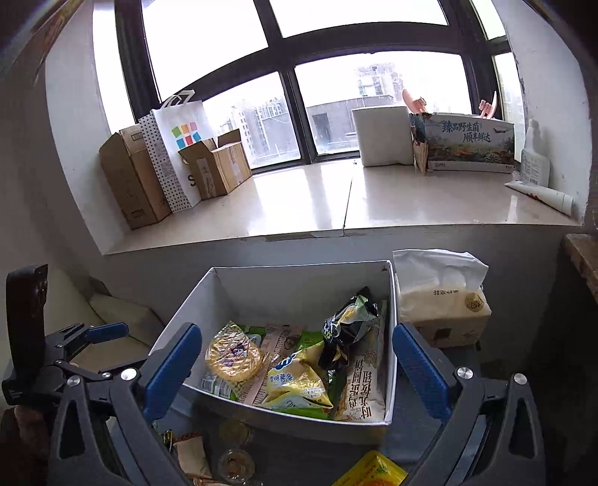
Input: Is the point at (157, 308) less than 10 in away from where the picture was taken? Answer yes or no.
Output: no
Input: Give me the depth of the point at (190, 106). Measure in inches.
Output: 27.9 in
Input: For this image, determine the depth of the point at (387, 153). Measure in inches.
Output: 22.9 in
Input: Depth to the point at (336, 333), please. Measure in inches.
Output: 9.6 in
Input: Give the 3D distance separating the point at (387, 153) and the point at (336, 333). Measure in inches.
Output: 22.1 in
